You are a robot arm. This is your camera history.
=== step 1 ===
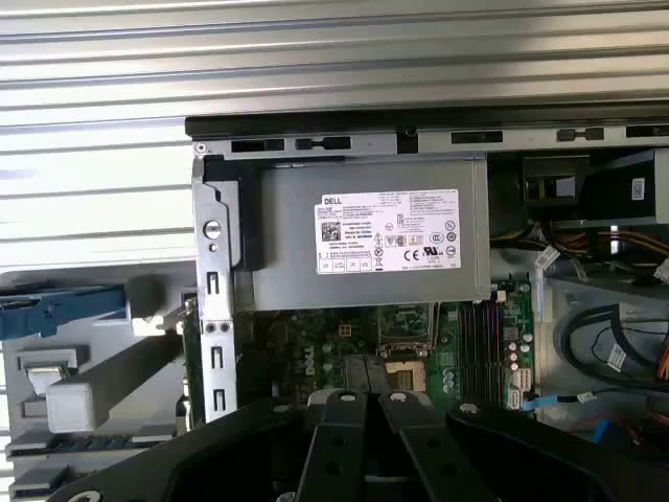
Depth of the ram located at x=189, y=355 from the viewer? 30.2 cm
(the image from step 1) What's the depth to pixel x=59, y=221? 37.4 cm
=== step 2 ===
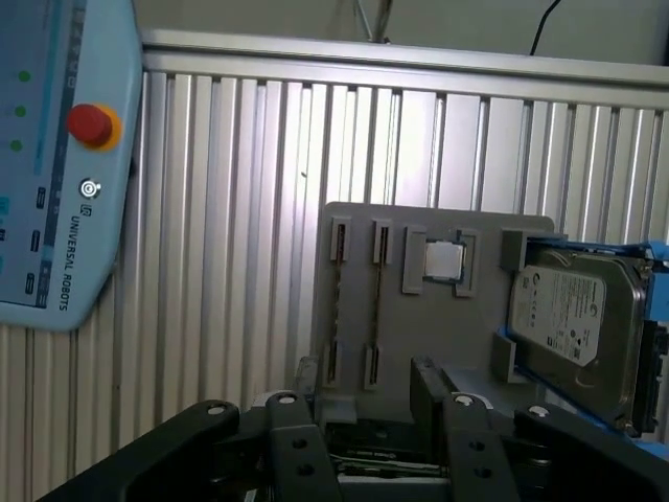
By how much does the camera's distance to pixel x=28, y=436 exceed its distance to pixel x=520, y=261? 5.2 cm
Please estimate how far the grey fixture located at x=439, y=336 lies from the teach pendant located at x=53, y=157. 36.0 cm
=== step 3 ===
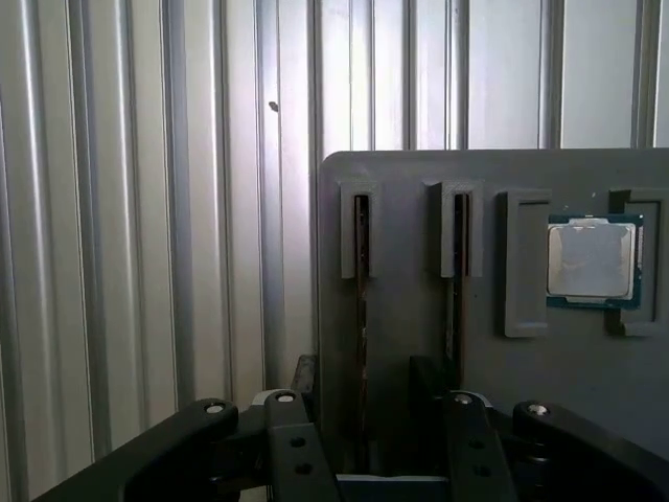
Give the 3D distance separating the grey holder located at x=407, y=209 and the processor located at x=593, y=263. 7.5 cm
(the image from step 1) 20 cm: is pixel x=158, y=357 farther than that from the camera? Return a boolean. true
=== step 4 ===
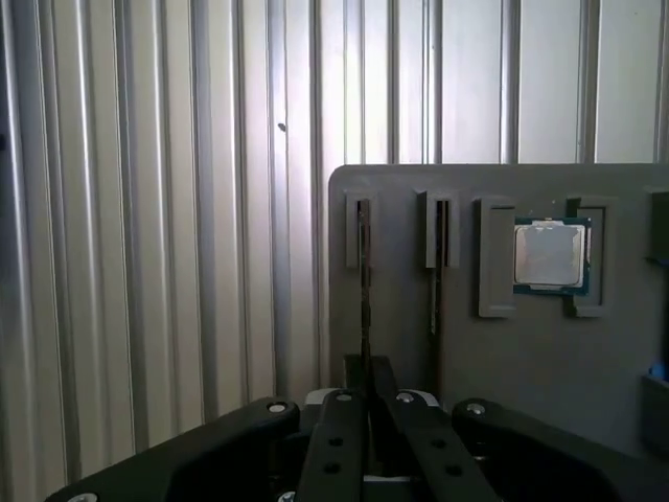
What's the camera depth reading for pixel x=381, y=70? 20.9 cm
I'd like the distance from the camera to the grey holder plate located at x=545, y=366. 20.9 cm
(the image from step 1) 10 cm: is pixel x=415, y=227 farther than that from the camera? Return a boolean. true
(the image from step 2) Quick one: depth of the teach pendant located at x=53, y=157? 33.2 cm
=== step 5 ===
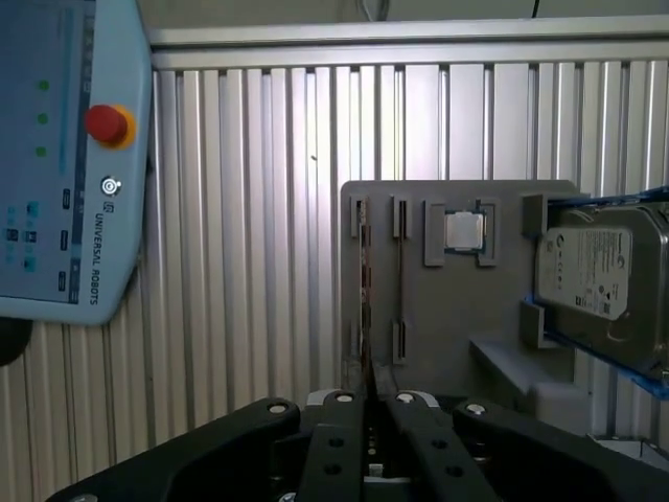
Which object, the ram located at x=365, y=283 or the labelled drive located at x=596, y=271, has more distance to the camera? the ram
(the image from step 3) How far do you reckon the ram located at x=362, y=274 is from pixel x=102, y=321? 11.9 cm
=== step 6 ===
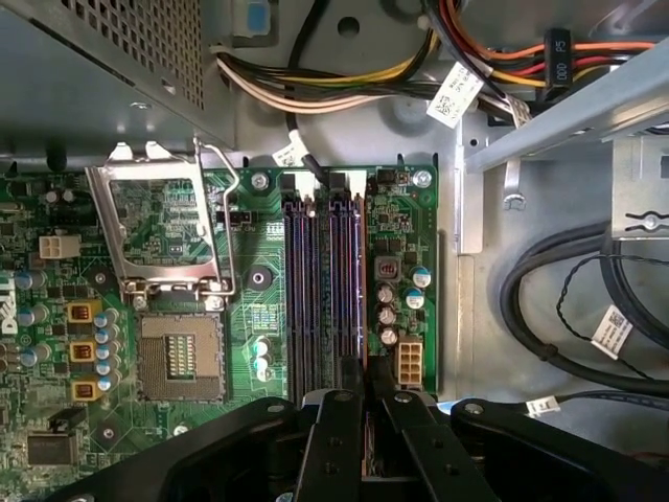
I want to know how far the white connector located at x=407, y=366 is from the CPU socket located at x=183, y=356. 10.3 cm
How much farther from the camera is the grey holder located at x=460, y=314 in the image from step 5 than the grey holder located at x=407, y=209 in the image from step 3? 20.0 cm
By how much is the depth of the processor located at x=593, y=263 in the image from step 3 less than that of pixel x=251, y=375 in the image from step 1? 6.4 cm
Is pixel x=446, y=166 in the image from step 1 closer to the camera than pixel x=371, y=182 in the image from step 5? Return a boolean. true
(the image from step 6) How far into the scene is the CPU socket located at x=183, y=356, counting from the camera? 19.1 cm
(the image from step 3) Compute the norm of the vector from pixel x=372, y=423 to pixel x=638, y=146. 16.2 cm
